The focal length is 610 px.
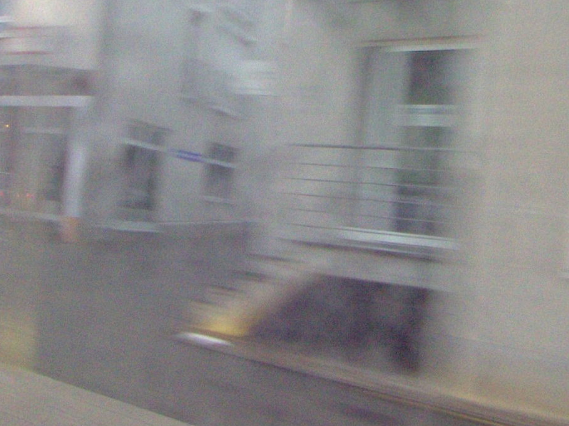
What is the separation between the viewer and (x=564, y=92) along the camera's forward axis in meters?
4.93

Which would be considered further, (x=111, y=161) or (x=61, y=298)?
(x=111, y=161)

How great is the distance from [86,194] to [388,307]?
800 cm

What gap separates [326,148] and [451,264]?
2914 mm

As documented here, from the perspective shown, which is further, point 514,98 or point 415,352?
point 415,352

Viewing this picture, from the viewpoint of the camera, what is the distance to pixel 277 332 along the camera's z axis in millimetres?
7778

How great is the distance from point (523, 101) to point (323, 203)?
10.9 ft

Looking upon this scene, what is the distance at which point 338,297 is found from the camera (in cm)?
783

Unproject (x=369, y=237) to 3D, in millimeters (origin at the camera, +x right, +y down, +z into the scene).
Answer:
(1064, 300, 7762)

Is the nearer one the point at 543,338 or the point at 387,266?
the point at 543,338

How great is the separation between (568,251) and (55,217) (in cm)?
1132

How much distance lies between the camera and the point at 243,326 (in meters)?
7.12

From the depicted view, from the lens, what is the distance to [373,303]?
7.79 metres

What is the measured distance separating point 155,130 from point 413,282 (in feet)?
35.4

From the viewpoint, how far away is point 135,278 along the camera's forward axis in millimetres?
9253

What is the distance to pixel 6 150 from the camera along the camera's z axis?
46.7ft

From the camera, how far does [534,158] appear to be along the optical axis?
16.4ft

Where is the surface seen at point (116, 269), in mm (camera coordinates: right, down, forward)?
(-2749, 897, 9936)

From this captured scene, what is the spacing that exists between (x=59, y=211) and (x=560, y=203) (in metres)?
11.0

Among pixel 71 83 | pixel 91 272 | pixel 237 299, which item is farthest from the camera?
pixel 71 83

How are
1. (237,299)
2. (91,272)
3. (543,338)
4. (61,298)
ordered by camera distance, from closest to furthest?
(543,338), (237,299), (61,298), (91,272)

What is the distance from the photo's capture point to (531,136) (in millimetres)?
5022

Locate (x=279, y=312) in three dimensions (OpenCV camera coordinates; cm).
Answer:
(-7, 119, 757)
